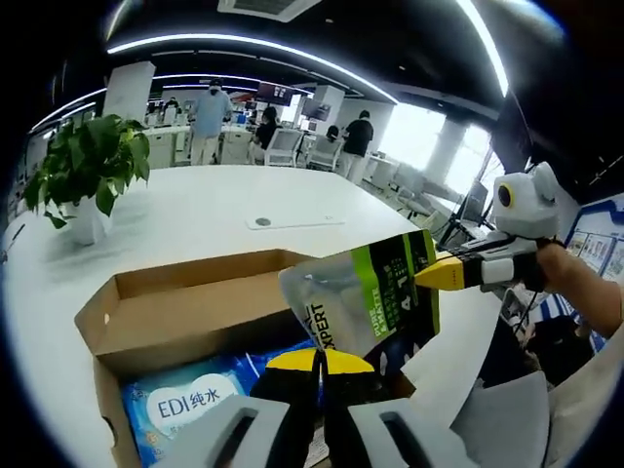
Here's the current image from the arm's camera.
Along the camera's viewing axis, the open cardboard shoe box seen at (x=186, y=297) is 0.23 metres out.
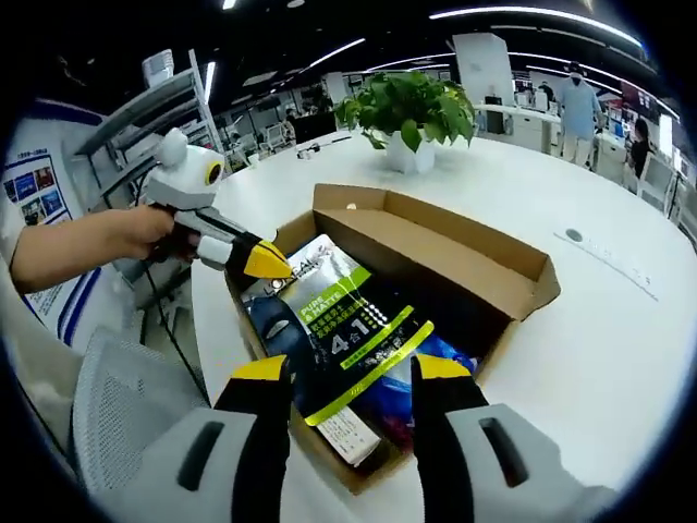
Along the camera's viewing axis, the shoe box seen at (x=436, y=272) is 0.18 metres out.
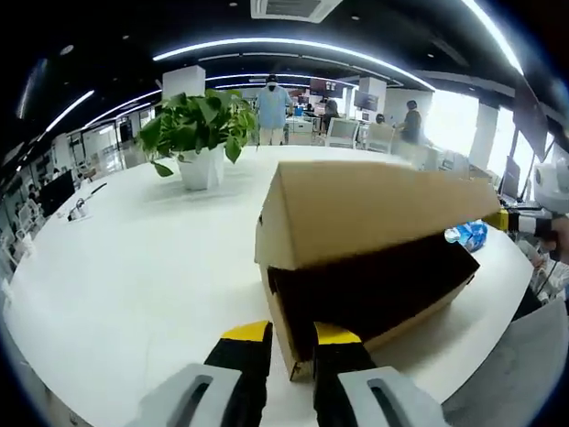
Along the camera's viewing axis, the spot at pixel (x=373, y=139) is 2.88 metres out.
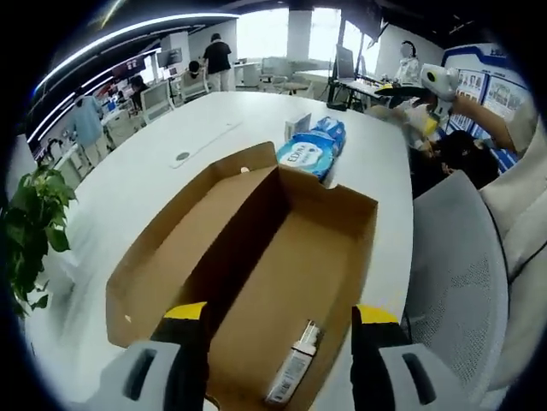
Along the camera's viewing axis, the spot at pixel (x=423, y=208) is 0.32 metres out.
